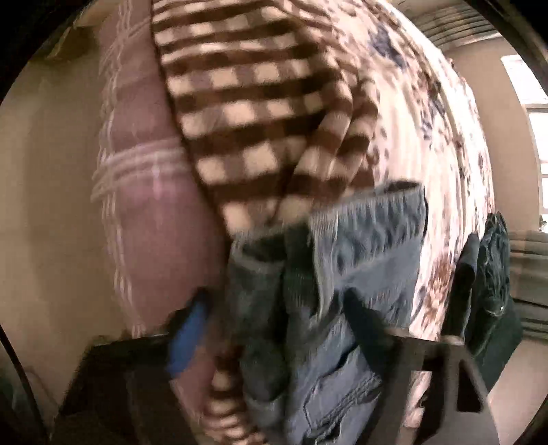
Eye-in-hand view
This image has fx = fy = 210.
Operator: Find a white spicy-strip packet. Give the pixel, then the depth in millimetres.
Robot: I'd need a view that shows the white spicy-strip packet, and this one doesn't.
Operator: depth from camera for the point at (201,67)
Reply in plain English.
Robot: From the lens, the point at (201,67) is about 90 millimetres away.
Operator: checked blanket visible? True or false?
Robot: True
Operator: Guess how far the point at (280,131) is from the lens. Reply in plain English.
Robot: The z-distance from the camera to the point at (280,131) is 116 millimetres.
